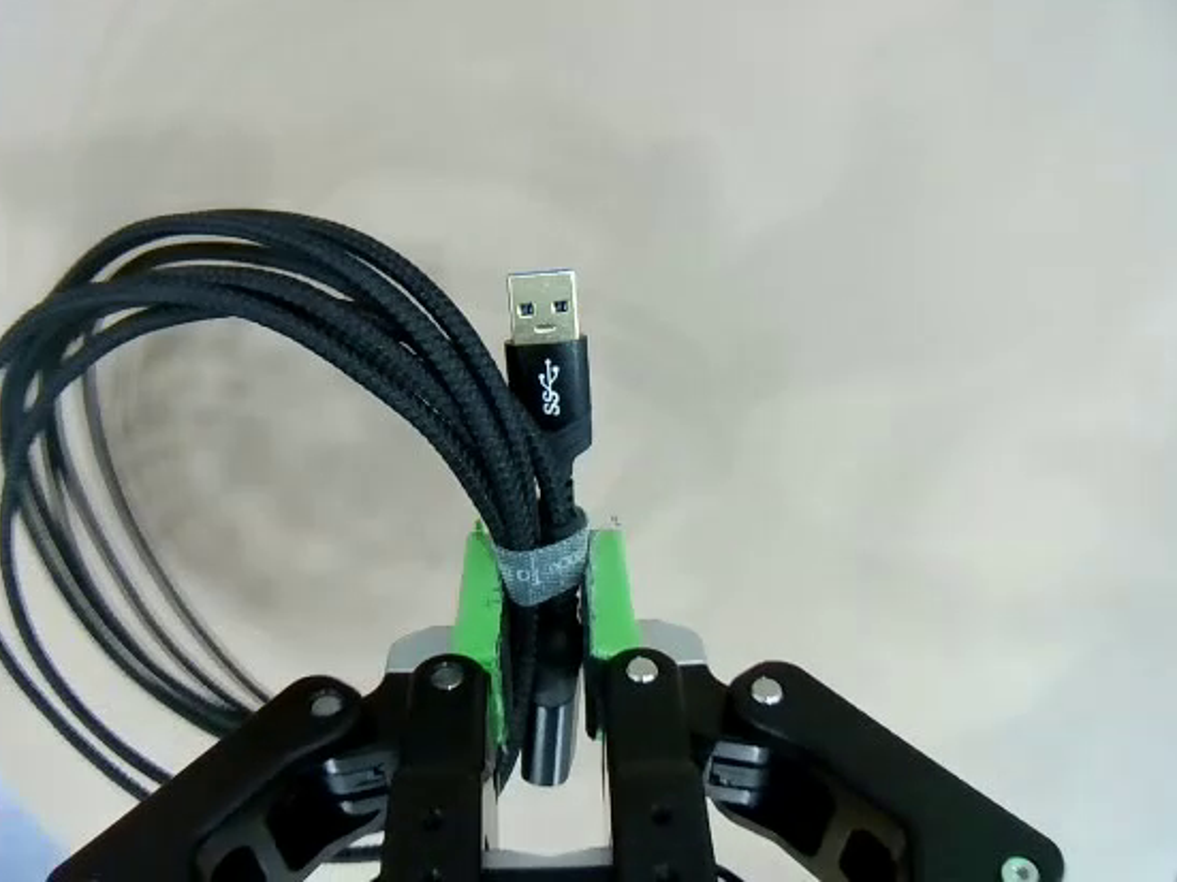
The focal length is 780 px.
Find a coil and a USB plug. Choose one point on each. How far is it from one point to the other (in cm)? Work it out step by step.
Coil: at (291, 315), depth ≈ 12.3 cm
USB plug: at (550, 344), depth ≈ 13.0 cm
Offset in the image plane ≈ 4.3 cm
Depth offset = 13.0 - 12.3 = 0.7 cm
Total distance = √(offset in the image plane² + depth offset²) = √(4.3² + 0.7²) = 4.4 cm
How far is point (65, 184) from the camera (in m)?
0.17
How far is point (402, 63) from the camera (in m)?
0.17
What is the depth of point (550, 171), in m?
0.18
